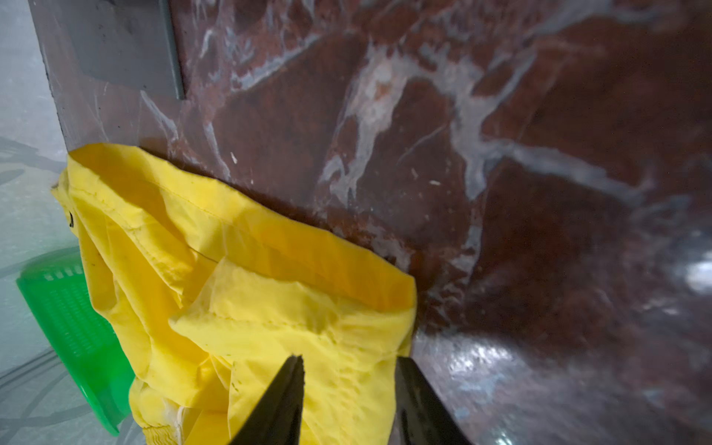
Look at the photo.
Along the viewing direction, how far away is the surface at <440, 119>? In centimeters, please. Close to 7.1 centimeters.
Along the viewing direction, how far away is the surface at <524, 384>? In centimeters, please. Close to 8.4 centimeters.
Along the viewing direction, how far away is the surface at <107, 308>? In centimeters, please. Close to 24.1 centimeters.
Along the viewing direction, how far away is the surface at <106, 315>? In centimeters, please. Close to 24.0 centimeters.
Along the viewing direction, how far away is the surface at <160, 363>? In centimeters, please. Close to 22.6 centimeters.
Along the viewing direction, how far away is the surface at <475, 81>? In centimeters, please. Close to 6.4 centimeters.
